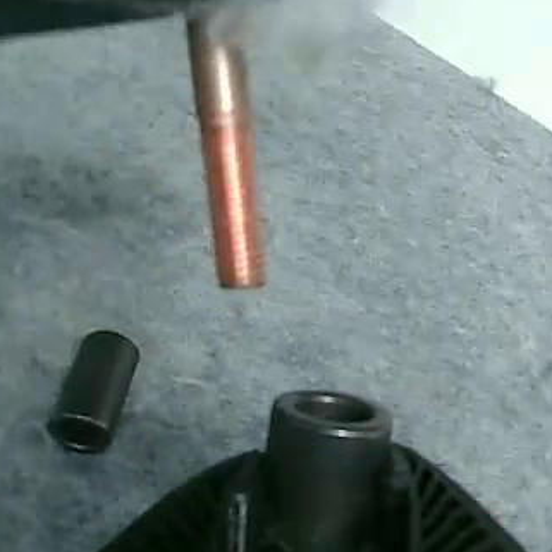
[request] Along whichever side is longest, how long is the copper bolt located at [219, 64]?
[reply] 3.8 centimetres.
